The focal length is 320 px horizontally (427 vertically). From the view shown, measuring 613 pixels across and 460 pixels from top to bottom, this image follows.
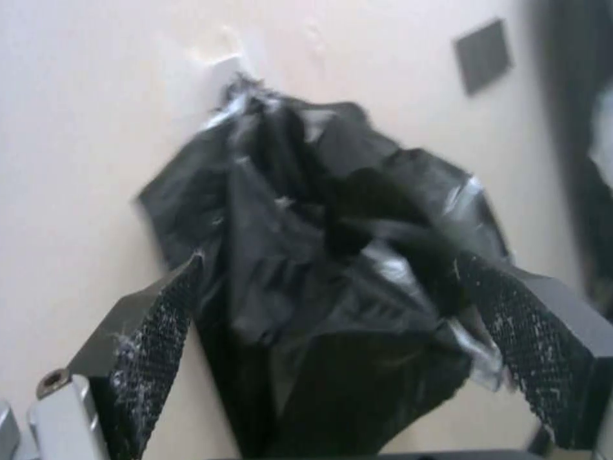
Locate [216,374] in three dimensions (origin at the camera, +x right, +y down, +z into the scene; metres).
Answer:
(-0.089, 0.107, 0.304)

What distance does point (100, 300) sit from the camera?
0.904ft

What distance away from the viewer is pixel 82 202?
268 millimetres

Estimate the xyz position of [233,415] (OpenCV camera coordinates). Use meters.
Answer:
(-0.073, 0.139, 0.309)

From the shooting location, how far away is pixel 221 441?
32.5cm

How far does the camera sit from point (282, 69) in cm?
36.0

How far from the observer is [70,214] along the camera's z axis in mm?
264

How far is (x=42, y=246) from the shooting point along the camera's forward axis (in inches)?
10.06

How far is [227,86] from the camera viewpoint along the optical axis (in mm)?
330

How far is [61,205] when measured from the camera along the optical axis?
10.28 inches

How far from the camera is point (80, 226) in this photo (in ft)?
0.876
